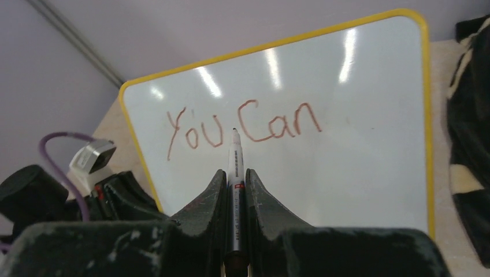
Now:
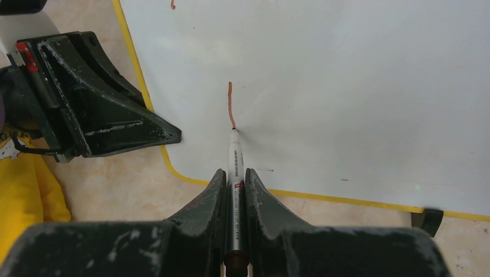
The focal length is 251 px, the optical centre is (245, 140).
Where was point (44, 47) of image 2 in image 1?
[107, 186]
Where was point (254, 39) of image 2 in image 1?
[208, 171]
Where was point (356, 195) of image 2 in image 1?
hidden
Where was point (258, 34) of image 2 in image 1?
[210, 169]
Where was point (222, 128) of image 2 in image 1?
hidden
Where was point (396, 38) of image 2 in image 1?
[272, 165]
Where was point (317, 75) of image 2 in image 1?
hidden
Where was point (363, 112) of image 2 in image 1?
hidden
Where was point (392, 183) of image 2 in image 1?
hidden
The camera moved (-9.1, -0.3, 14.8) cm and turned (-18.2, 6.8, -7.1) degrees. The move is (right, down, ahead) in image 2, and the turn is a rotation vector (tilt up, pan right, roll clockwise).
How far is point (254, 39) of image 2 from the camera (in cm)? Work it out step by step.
In image 1: (208, 171)
Lens distortion: small
Corrected for the turn = (208, 171) rotated by (18.2, -6.8, 7.1) degrees = (177, 83)
Shift in x = 177 - 254 = -77 px
Pixels from centre = 177 - 245 = -68 px
Depth = (focal length × move right - pixels from centre × move ahead) / shift = (251 × (-9.1) - (-68) × 14.8) / (-77) = (-2284.1 - (-1006.4)) / (-77) = -1277.7 / (-77) = 16.6 cm
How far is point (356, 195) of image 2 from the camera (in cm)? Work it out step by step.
In image 1: hidden, so can't triangulate
Estimated depth ≈ 22.5 cm
